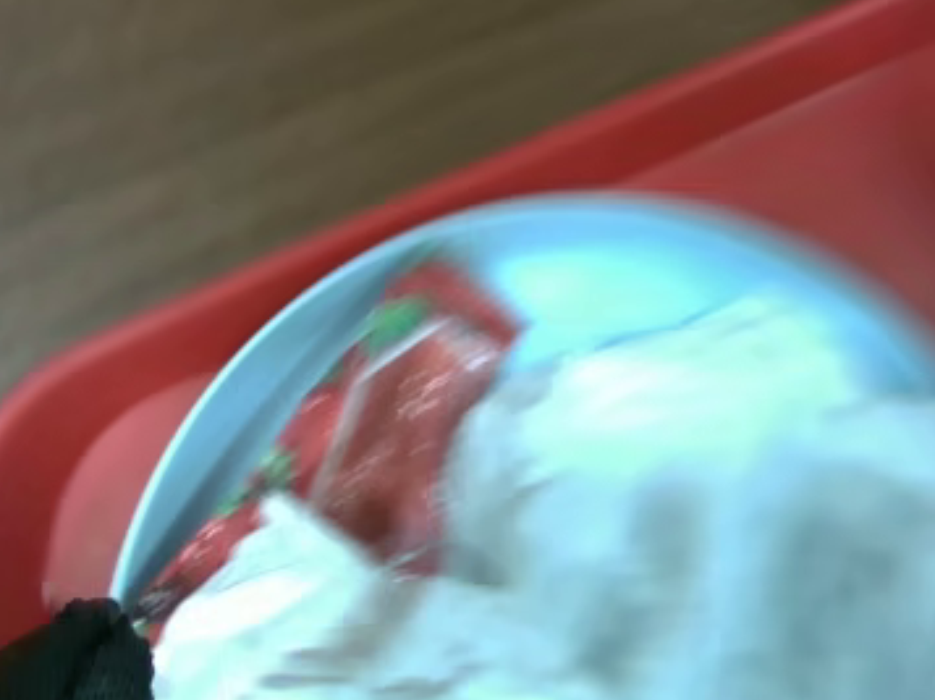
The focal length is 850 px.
Input: can u tell if the small red wrapper located at 402,405 is left or right of gripper
Answer in a sentence.
Output: The small red wrapper located at 402,405 lies to the gripper's left.
Input: Before grasping the crumpled white paper napkin located at 763,554, should you move the gripper right? Reply YES or NO.
Output: YES
Input: sideways move needed to align with the pale blue plate located at 252,397? Answer in a sentence.
Output: The left/right gap between the gripper fingers and the pale blue plate located at 252,397 measures 2.3 inches to the left.
Input: How much approach distance remains between the fingertips and the pale blue plate located at 252,397? Answer in a sentence.
Output: To be level with the pale blue plate located at 252,397, the gripper must still advance 3.0 inches.
Input: Report the distance the crumpled white paper napkin located at 763,554 lies ahead of the fingertips along the gripper's heading. Answer in a sentence.
Output: The fingertips would draw level with the crumpled white paper napkin located at 763,554 after a forward move of 2.5 inches.
